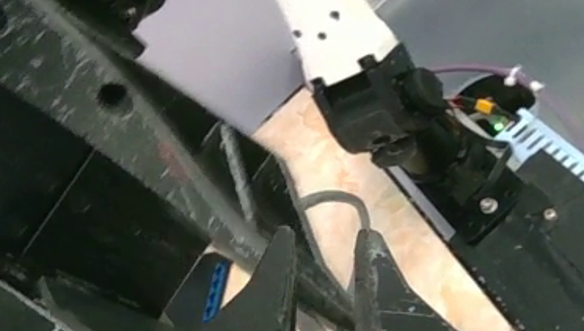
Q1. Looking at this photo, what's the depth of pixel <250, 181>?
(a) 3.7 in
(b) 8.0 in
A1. (b) 8.0 in

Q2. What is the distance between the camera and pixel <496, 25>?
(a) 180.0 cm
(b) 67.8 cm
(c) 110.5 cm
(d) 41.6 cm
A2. (b) 67.8 cm

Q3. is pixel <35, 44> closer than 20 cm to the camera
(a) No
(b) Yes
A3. (b) Yes

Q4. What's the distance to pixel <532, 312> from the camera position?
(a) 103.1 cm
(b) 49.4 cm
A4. (b) 49.4 cm

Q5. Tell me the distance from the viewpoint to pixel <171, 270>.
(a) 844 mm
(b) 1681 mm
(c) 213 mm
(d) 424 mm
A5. (c) 213 mm

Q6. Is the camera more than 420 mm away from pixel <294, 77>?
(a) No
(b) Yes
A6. (b) Yes

